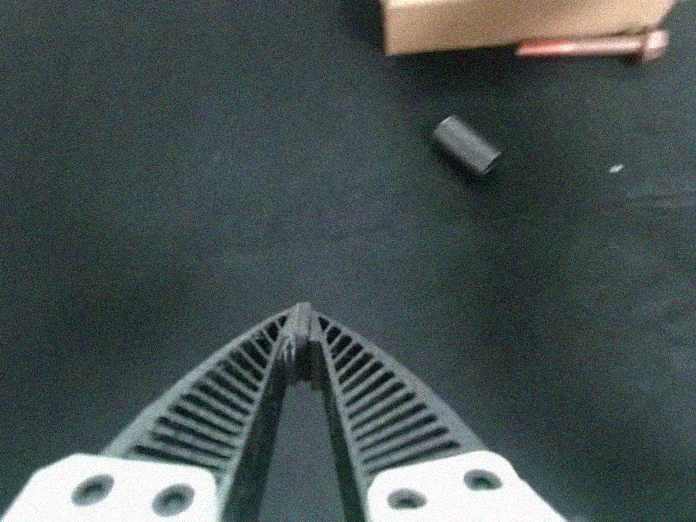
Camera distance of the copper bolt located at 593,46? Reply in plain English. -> Somewhere near 27.2 centimeters.
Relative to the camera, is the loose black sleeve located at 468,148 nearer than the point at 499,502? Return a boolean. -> false
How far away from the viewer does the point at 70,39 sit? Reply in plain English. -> Roughly 32.3 centimeters from the viewpoint.
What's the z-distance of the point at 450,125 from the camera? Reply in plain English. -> 25.9 centimeters, roughly.
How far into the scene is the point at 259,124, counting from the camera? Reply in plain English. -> That's 28.9 centimeters.
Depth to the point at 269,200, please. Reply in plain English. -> 27.4 centimeters.
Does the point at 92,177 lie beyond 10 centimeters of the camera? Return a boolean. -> true
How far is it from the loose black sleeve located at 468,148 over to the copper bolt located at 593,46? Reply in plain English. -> approx 9.6 centimeters
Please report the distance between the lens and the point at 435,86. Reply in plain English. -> The camera is 28.5 centimeters from the point at 435,86.
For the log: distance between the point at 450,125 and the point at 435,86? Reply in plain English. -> That's roughly 3.9 centimeters.
